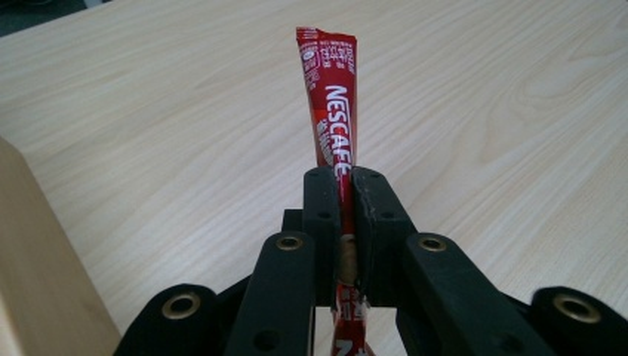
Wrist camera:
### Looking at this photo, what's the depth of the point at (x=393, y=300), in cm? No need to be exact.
about 8 cm

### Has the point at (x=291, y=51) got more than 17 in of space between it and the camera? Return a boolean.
false

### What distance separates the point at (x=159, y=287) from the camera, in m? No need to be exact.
about 0.18 m

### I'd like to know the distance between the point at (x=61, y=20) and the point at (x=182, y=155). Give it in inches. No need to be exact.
about 9 in

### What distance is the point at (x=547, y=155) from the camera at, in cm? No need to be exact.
about 23 cm

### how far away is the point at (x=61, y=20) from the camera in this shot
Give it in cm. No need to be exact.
about 31 cm

